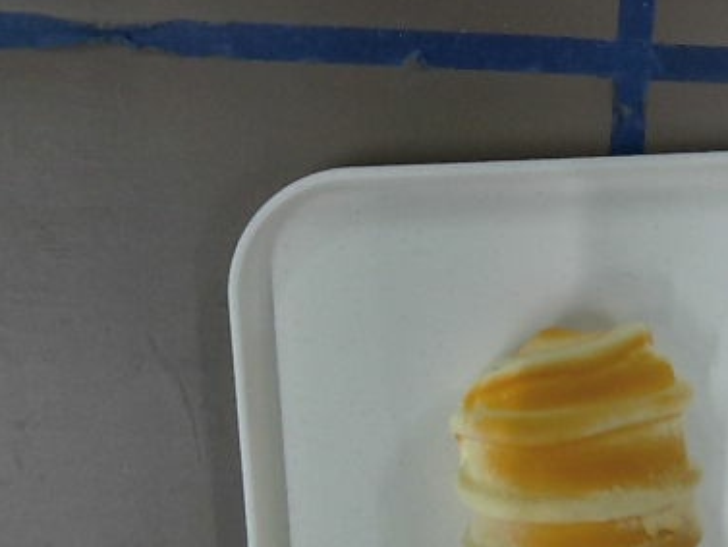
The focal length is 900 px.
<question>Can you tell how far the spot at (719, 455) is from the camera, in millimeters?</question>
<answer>261 mm</answer>
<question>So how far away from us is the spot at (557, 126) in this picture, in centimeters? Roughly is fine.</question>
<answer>25 cm</answer>
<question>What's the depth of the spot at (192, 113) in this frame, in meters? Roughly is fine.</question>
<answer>0.26 m</answer>
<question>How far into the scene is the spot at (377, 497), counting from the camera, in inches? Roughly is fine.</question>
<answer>10 in</answer>
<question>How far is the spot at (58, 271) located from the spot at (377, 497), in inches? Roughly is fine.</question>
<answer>4 in</answer>
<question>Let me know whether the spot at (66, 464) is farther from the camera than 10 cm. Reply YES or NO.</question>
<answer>YES</answer>
